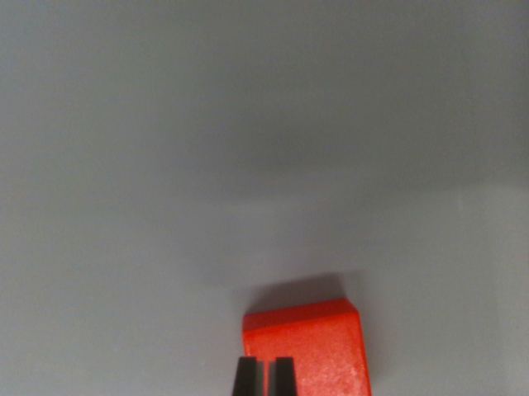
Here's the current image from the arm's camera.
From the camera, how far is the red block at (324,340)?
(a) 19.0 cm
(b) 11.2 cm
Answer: a
